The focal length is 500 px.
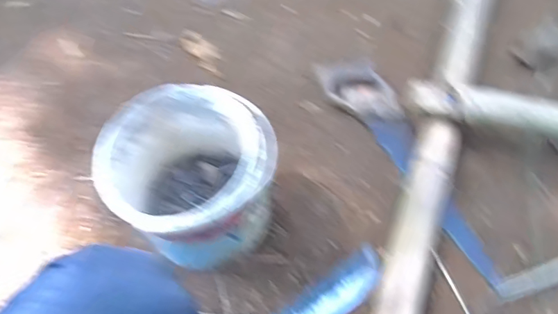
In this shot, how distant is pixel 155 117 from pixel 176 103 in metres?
0.031

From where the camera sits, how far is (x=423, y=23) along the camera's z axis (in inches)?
34.83

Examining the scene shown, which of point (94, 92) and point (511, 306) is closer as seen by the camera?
point (511, 306)

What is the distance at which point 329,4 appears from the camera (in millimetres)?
919

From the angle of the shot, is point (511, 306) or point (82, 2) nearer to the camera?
point (511, 306)

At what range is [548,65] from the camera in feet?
2.593

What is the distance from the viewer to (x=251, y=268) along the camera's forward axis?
689 mm

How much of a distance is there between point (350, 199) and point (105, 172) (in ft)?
1.121

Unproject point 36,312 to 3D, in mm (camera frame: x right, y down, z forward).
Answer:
(-154, 99, 316)

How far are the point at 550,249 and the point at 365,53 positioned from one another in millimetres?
427

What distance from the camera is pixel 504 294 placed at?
2.004ft

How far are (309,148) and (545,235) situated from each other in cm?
34.9

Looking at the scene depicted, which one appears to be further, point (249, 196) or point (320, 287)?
point (320, 287)

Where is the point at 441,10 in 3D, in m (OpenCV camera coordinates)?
(0.287, -0.259, 0.873)

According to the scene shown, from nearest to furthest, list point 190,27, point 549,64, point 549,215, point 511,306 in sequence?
1. point 511,306
2. point 549,215
3. point 549,64
4. point 190,27

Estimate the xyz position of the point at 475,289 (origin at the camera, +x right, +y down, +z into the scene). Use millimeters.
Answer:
(257, 173, 649)

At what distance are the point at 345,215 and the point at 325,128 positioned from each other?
5.66 inches

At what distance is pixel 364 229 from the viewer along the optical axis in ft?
2.298

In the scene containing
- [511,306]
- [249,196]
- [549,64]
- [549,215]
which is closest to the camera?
[249,196]

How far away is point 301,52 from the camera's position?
0.879 metres

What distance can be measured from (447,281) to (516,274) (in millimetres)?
85

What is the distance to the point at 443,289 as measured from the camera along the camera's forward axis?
0.645m

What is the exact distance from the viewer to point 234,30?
0.889 metres
